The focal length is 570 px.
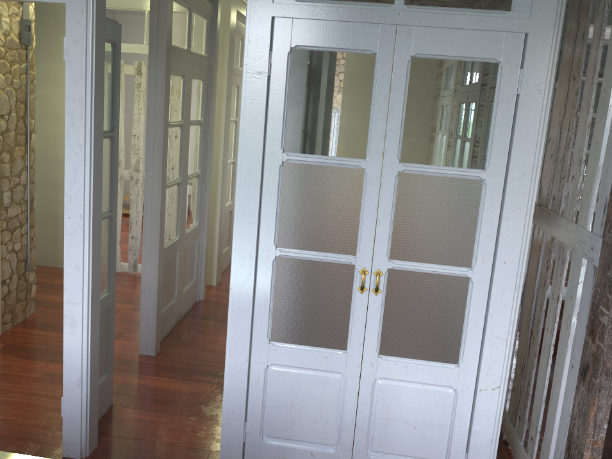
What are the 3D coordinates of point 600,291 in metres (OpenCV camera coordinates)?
(1.16, 0.24, 2.27)

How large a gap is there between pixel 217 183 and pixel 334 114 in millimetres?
3164

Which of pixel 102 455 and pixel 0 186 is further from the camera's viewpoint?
pixel 0 186

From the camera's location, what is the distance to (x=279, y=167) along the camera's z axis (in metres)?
2.48

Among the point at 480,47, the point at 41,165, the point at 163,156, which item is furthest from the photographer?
the point at 41,165

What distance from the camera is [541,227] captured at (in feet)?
10.0

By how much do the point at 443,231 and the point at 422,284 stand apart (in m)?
0.26

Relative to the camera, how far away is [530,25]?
2238 millimetres

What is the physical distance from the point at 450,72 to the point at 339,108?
477mm

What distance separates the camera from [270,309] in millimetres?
2624

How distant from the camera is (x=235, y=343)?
2.66 metres

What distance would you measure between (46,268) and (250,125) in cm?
414

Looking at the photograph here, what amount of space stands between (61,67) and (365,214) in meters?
4.16

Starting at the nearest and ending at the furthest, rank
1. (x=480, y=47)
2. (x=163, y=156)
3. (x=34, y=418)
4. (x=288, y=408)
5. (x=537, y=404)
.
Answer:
(x=480, y=47)
(x=288, y=408)
(x=537, y=404)
(x=34, y=418)
(x=163, y=156)

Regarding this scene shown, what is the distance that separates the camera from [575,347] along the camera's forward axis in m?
2.50

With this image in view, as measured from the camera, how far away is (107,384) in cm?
327

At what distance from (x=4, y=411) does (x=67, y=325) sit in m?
0.93

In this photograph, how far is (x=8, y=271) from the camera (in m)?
4.17

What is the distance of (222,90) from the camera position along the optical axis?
524 centimetres

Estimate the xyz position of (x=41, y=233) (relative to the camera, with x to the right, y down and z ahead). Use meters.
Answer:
(-2.68, 0.04, 5.73)

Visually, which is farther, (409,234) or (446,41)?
(409,234)

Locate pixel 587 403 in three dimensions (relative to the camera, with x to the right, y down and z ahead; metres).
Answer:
(1.12, 0.69, 2.31)
